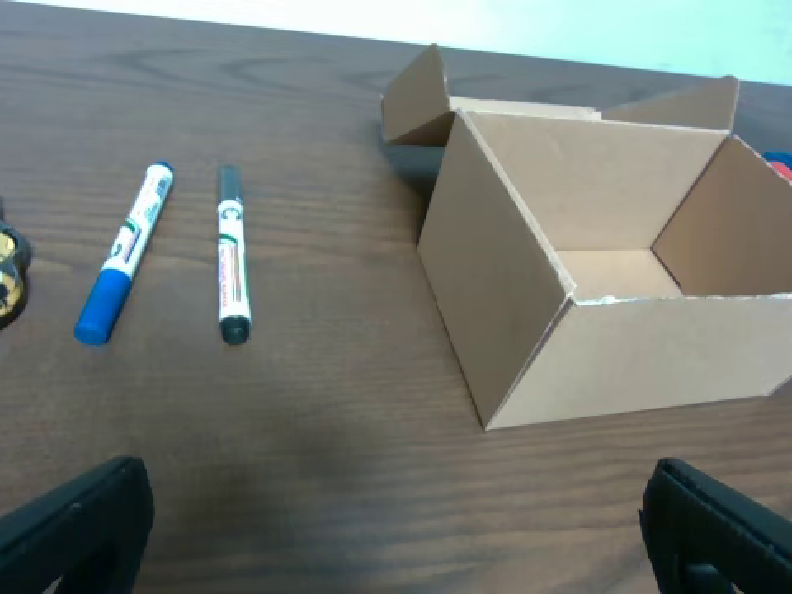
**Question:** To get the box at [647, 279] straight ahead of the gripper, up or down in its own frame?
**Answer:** down

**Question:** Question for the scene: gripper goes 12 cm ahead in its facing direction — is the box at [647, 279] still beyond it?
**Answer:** yes

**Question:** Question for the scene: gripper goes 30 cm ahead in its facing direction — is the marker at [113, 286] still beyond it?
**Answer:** no

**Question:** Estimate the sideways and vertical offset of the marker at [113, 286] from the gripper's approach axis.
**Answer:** left: 13.9 cm / down: 3.9 cm

